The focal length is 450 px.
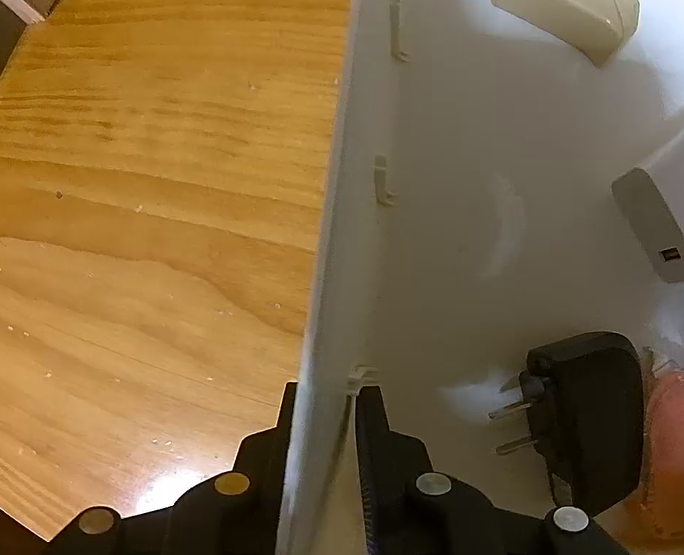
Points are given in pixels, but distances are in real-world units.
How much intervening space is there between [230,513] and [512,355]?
0.109 meters

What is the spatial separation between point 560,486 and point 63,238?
218 millimetres

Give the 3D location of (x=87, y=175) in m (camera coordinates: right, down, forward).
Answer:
(-0.110, -0.045, 0.166)

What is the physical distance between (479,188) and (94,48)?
0.191m

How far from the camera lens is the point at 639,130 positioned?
0.148 metres

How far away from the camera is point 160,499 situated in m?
0.149

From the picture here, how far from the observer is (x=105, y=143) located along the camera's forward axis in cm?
16.7

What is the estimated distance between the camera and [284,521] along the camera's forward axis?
0.219 ft

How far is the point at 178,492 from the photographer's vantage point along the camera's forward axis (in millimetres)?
149

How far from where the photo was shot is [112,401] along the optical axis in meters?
0.155

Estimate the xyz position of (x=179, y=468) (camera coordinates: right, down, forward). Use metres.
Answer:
(-0.062, 0.073, 0.150)

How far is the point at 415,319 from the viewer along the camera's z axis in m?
0.147

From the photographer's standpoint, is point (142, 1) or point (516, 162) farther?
point (142, 1)

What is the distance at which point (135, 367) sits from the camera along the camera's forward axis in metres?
0.155

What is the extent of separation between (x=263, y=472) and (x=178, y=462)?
89mm

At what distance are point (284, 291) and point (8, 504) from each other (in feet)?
0.599

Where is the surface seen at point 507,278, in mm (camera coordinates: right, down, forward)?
(57, 0, 146)

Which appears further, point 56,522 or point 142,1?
point 142,1

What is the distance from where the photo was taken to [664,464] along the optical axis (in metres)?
0.117

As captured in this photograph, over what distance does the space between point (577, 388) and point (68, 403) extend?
192 mm
